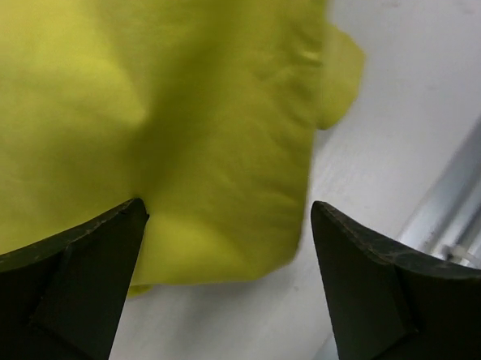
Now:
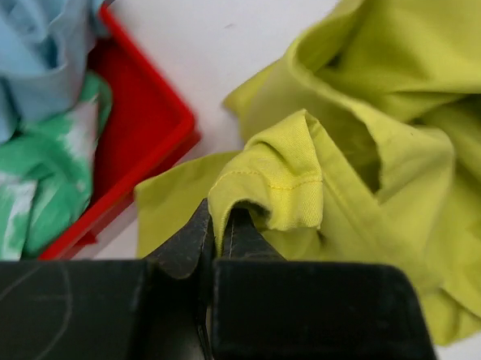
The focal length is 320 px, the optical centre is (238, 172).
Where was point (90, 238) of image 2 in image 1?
out of view
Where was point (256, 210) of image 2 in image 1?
moved
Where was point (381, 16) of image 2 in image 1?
out of view
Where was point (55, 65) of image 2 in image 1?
out of view
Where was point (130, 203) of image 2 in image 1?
out of view
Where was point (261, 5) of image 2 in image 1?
out of view
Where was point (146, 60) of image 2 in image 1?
out of view
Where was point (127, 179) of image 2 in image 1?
out of view
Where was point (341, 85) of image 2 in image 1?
out of view
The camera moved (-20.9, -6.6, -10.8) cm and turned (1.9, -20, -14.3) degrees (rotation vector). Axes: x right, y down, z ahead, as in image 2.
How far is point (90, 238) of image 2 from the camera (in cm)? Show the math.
In image 1: out of view, so can't triangulate
Depth by eye ≈ 41.2 cm
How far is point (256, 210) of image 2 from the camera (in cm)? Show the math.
In image 1: it moved, so can't triangulate
Depth by eye ≈ 12.8 cm
